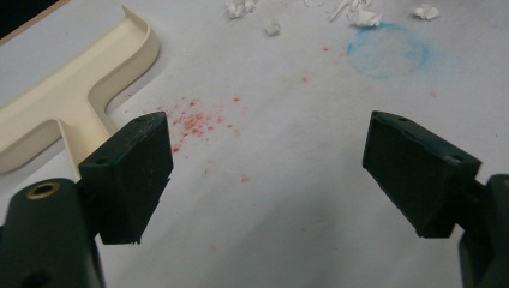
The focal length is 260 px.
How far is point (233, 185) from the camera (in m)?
0.14
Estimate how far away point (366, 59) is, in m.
0.16
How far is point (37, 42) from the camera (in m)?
0.30
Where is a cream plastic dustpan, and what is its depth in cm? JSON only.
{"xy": [57, 111], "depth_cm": 22.1}
